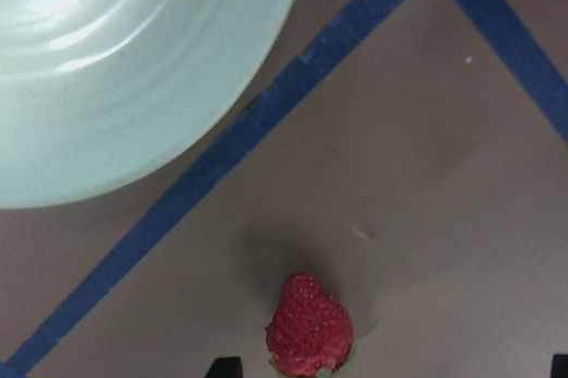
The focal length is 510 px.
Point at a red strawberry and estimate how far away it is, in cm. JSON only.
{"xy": [309, 332], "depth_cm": 16.9}
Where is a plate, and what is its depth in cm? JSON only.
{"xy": [116, 75], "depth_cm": 14.1}
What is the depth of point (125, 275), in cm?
19.1
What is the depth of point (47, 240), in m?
0.185
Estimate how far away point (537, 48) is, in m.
0.141
